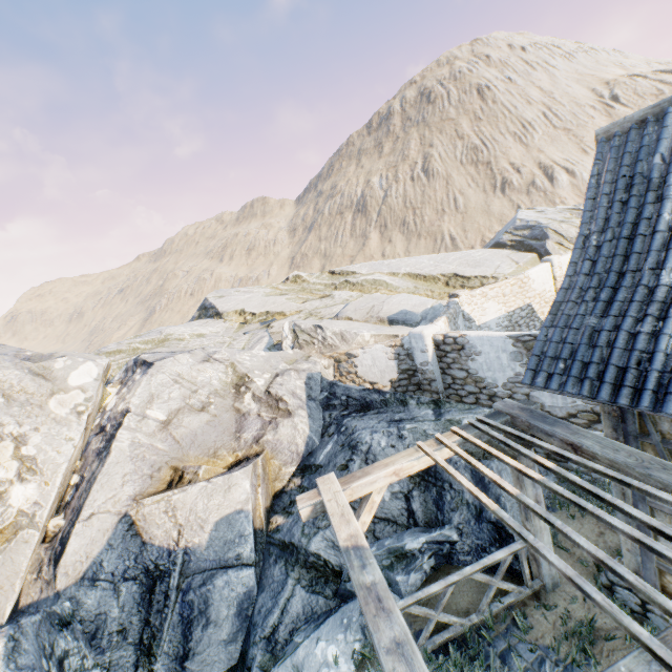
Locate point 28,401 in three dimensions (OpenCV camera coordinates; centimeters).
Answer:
(-673, 144, 736)

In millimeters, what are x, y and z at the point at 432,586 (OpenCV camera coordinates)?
(1366, 3561, 4777)

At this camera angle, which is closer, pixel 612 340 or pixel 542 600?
pixel 612 340

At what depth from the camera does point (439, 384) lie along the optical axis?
397 inches

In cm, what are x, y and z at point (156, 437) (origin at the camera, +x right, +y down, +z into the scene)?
(-421, 239, 791)

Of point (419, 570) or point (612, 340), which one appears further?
point (419, 570)

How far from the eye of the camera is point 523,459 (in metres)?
4.77

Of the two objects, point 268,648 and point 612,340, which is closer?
point 612,340

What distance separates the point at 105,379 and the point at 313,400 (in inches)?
253

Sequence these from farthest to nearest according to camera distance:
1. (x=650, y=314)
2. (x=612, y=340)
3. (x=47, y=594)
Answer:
(x=47, y=594)
(x=612, y=340)
(x=650, y=314)

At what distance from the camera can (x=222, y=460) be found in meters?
8.21

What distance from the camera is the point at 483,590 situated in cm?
548

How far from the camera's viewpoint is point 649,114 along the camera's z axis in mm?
4402

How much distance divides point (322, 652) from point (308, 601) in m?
0.84

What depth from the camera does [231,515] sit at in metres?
6.68

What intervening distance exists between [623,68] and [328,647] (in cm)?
9653

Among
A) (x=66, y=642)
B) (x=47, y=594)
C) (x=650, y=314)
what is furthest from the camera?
(x=47, y=594)

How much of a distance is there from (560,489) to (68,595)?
25.1 feet

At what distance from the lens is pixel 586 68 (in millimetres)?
64812

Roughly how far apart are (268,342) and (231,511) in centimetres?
918

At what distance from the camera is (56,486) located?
6.43 m

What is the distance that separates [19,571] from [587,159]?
66627 mm

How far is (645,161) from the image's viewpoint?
4.29m
